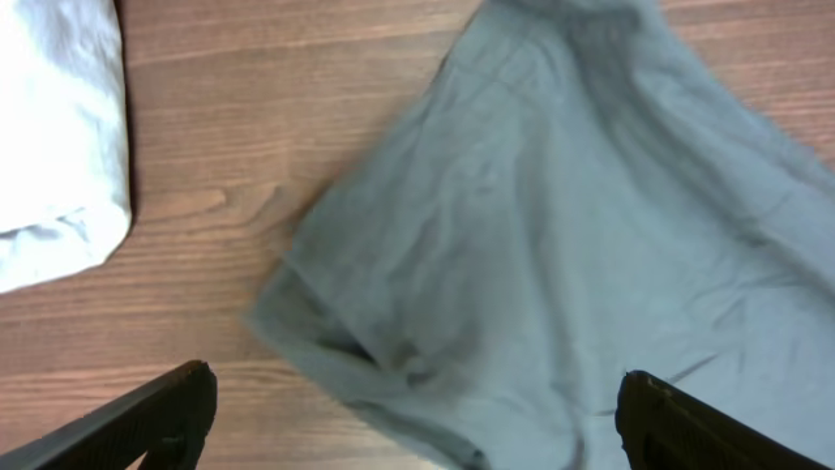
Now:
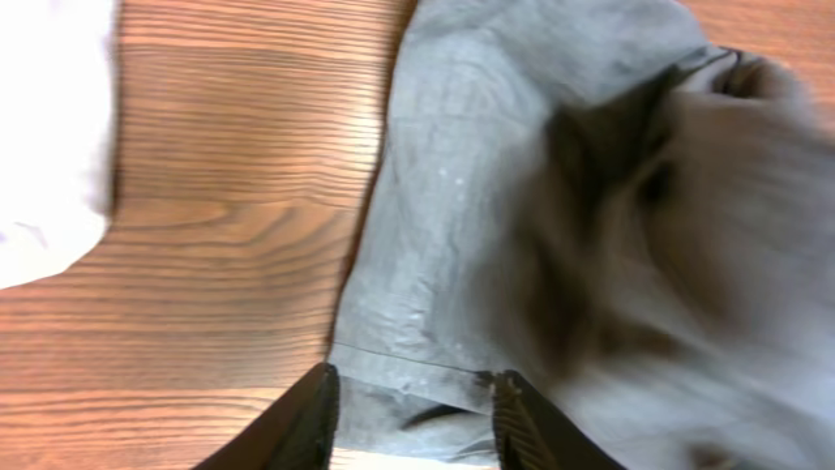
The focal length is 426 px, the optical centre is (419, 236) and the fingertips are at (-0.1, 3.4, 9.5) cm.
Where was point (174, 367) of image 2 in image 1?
[197, 342]
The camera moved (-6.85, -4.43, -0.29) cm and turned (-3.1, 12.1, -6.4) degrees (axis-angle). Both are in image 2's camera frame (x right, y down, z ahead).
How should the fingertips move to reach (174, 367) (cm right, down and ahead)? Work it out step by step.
Match in image 1: (197, 342)
Lens distortion: small
Corrected for the turn = (197, 342) rotated by (3.1, -12.1, 6.4) degrees = (59, 298)
Parallax in x = 59 - 174 = -115 px
Pixels from centre = 59 - 419 = -360 px
Depth = (focal length * move right - pixels from centre * move ahead) / parallax = (426 * (-6.85) - (-360) * (-0.29)) / (-115) = (-2918.1 - 104.4) / (-115) = -3022.5 / (-115) = 26.3 cm
Right of the camera ~ -15.3 cm
Down from the camera ~ 8.2 cm
Offset = (right, down, depth) - fingertips = (-15.3, 8.2, 26.3) - (-0.1, 3.4, 9.5) = (-15.2, 4.8, 16.8) cm
Would the fingertips close on that exact spot? no
